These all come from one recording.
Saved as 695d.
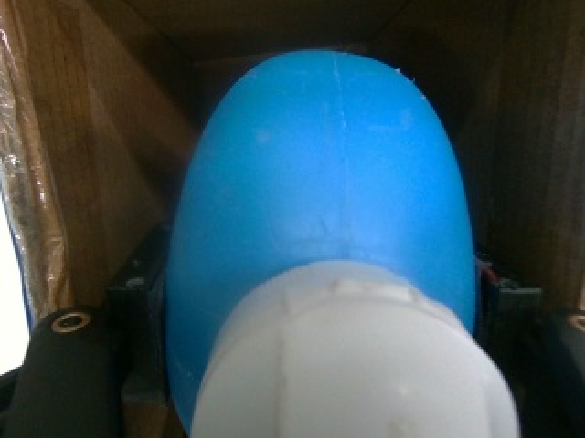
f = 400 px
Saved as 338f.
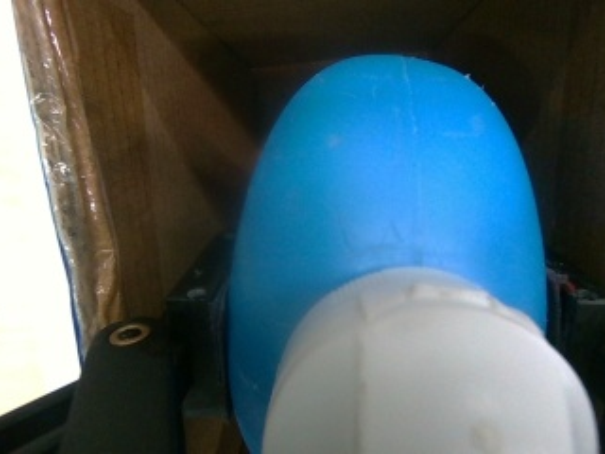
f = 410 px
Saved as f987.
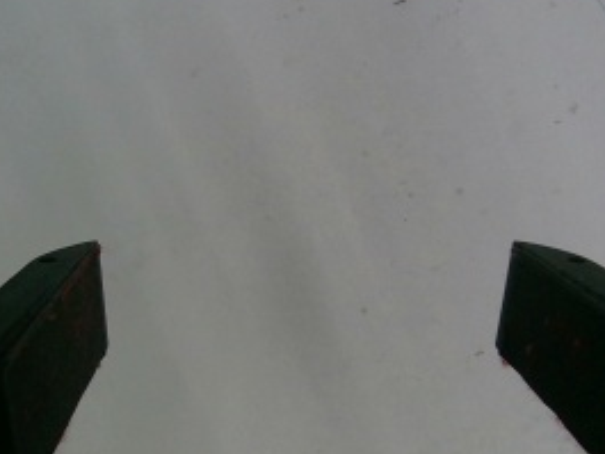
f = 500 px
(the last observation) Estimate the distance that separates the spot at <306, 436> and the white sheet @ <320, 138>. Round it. Best guess: 5 in.
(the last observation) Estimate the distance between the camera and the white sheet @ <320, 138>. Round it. Roughly 8 in.
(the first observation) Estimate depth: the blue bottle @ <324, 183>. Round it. About 3 in from the camera.
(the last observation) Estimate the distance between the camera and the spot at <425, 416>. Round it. About 9 in.
